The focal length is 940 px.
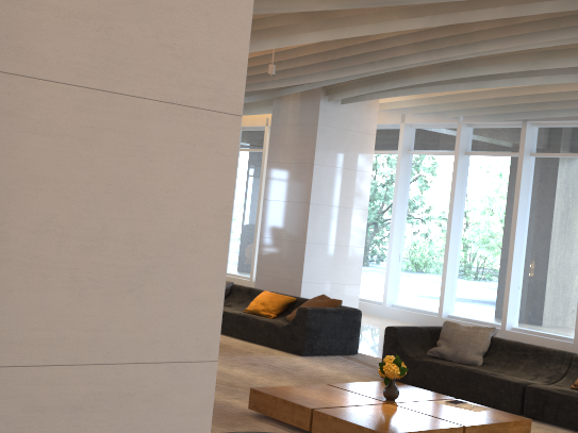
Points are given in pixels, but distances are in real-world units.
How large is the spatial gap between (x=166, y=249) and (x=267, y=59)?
11.3m

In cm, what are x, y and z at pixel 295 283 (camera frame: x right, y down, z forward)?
(11, 107, 1499)

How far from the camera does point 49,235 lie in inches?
83.4

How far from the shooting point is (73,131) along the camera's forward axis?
2139 millimetres

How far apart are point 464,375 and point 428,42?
3630 millimetres

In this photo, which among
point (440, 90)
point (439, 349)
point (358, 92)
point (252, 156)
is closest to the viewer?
point (439, 349)

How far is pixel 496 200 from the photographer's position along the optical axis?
1528 cm

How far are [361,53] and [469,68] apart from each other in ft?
4.44

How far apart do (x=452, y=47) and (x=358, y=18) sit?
1225 mm

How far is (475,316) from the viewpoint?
15.4m

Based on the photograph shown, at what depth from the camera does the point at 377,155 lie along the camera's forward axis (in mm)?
17652

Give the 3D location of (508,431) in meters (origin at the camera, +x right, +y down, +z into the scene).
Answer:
(1.69, 1.66, 7.16)

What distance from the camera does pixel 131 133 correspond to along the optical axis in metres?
2.23

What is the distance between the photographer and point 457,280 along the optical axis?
51.9ft

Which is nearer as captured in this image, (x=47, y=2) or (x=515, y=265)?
(x=47, y=2)

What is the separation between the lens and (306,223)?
48.9 ft

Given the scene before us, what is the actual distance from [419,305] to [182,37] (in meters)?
14.5

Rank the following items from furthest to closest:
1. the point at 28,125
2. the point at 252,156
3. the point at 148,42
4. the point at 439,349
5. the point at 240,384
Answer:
the point at 252,156
the point at 439,349
the point at 240,384
the point at 148,42
the point at 28,125

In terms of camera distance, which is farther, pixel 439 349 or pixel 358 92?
pixel 358 92

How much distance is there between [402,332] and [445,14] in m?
3.36

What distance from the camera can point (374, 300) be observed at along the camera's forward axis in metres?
17.4

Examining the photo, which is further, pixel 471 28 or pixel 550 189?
pixel 550 189

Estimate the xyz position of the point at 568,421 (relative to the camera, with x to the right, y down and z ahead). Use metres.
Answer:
(2.45, 1.80, 8.09)
